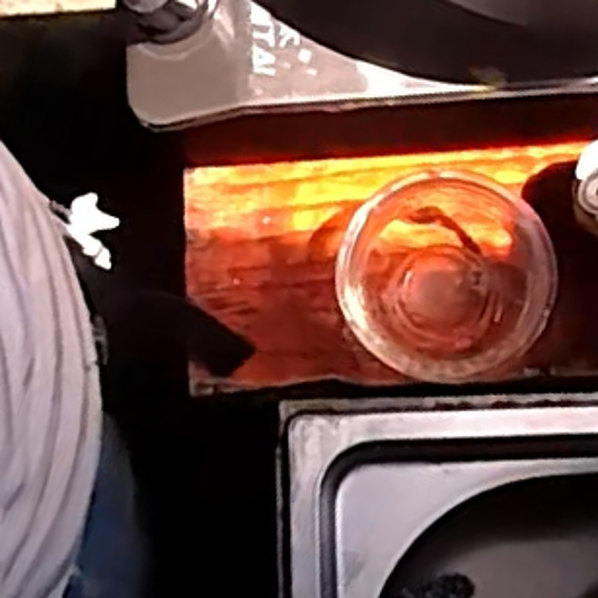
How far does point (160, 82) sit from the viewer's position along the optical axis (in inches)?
18.64

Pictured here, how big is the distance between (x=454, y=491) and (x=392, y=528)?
34 millimetres

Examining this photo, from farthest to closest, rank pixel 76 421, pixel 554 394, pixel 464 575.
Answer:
pixel 464 575
pixel 554 394
pixel 76 421

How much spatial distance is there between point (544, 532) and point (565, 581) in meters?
0.03

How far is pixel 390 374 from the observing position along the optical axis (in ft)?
1.68

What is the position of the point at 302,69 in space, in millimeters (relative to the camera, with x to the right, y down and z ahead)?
(2, -94, 450)

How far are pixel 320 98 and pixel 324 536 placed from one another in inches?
7.86

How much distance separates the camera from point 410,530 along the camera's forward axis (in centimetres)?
52.1

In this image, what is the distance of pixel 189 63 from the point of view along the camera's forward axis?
1.546 ft

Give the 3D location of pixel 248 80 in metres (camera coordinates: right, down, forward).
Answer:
(-0.021, -0.089, 0.452)

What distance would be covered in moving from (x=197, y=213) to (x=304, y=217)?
0.05 meters

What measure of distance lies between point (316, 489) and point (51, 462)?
0.17 m

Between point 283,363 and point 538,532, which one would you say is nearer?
point 283,363

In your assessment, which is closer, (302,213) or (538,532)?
(302,213)

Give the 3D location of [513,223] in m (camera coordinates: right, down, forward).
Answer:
(0.095, -0.034, 0.482)

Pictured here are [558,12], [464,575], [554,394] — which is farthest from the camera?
[464,575]

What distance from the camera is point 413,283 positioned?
1.676 feet

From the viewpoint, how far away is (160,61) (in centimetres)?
47.6

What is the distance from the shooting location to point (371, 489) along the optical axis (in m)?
0.53

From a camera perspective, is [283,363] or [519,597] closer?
[283,363]

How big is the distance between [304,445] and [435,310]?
3.42 inches

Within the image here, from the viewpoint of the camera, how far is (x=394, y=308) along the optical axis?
0.51 metres

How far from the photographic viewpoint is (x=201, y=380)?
51.9 centimetres
